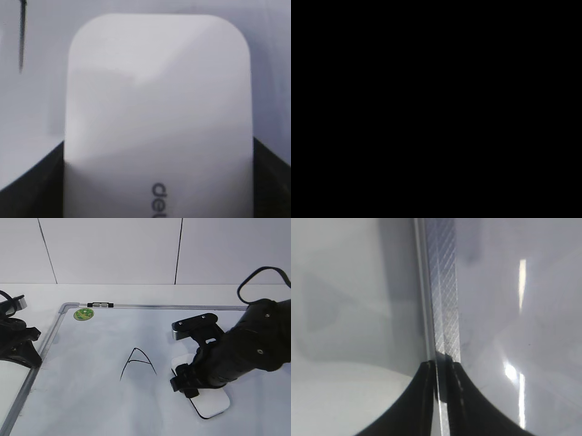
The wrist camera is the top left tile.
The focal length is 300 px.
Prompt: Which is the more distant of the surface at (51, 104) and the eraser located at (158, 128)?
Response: The surface at (51, 104) is further away.

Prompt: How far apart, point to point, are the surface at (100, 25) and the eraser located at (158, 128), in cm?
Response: Approximately 3.8 cm.

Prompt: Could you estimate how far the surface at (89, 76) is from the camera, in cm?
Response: Estimated at 9.6 cm.

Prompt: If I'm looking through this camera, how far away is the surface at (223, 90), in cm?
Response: Its depth is about 9.6 cm.

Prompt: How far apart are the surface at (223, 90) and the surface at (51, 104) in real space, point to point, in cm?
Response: They're about 7.7 cm apart.

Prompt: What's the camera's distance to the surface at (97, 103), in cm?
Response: It's roughly 9.6 cm from the lens.

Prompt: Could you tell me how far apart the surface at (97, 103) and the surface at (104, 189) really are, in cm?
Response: It comes to 2.7 cm.

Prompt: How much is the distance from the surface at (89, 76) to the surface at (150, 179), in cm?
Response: 3.8 cm

